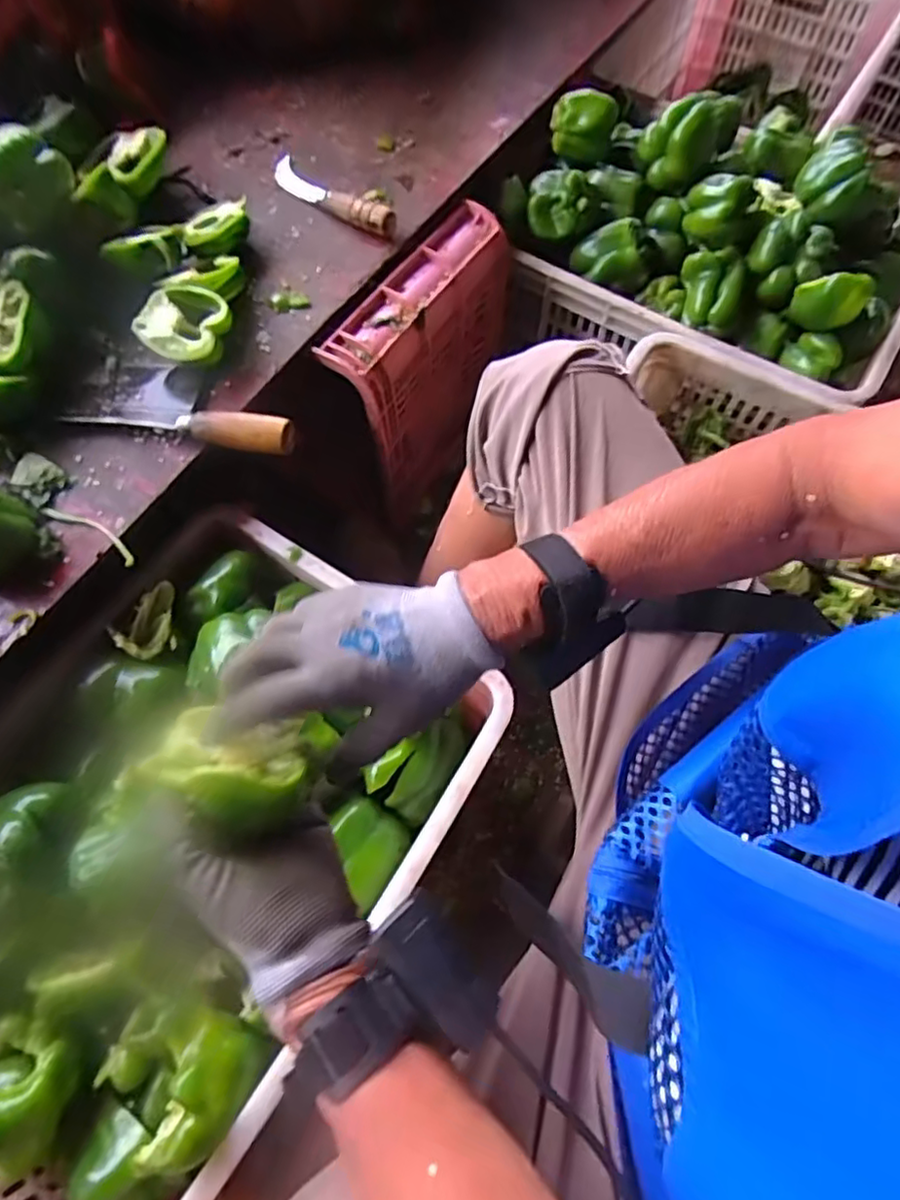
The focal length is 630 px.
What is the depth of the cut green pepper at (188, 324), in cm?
58.4
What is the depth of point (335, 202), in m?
0.66
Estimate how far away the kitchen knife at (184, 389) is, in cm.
57.2
